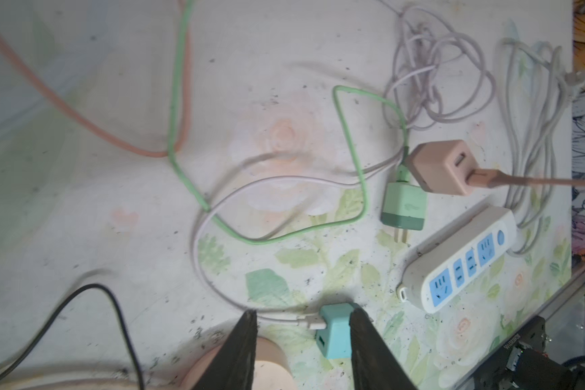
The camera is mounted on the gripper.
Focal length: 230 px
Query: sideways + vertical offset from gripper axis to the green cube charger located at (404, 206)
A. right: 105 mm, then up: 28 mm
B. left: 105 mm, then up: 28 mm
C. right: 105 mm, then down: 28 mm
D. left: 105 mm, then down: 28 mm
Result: C
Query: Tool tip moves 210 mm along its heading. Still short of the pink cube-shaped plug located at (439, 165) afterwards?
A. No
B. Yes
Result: A
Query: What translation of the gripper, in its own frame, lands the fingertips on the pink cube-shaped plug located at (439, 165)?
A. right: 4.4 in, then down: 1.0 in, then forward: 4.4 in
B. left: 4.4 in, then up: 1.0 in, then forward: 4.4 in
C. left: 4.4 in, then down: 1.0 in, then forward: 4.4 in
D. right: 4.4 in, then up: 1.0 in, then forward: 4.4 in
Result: D
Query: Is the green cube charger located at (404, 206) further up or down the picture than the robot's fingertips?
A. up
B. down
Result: A
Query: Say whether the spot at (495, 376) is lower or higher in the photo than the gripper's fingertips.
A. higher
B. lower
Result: B
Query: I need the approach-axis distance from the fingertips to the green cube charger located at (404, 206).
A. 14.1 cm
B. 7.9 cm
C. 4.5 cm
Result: A
